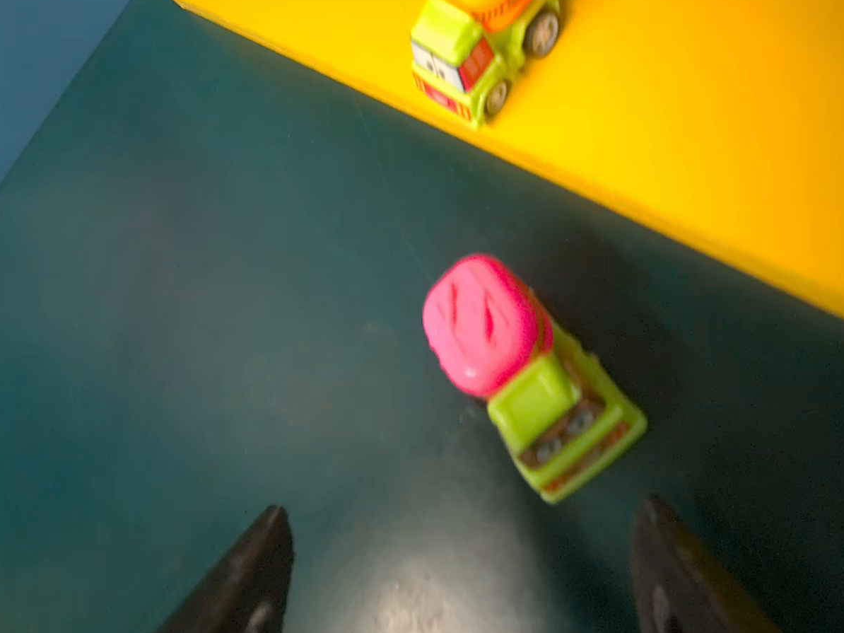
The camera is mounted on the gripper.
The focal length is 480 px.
> How would the gripper need to translate, in its own coordinates, for its tips to touch the orange-topped green car at (490, 11)? Don't use digits.
Right one centimetre, then up nine centimetres, then forward eight centimetres.
